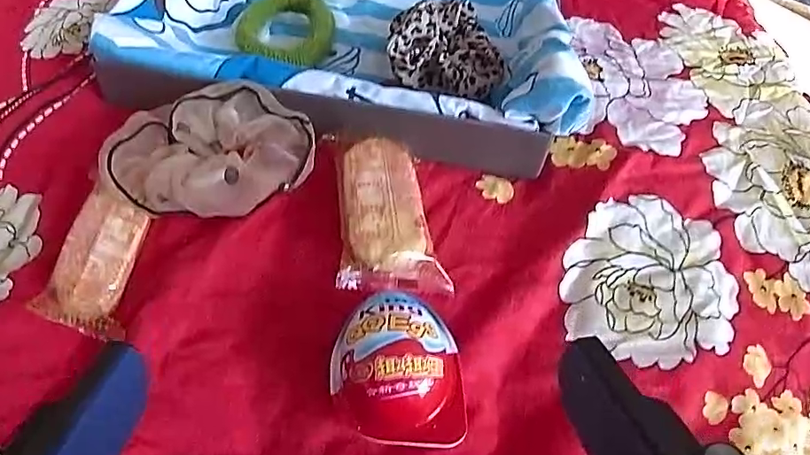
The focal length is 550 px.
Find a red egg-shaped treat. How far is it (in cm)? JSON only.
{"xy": [393, 355], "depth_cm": 20.0}
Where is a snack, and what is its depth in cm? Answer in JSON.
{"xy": [388, 247], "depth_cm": 25.0}
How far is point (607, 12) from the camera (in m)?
0.420
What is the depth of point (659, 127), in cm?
32.4
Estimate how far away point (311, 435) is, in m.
0.217
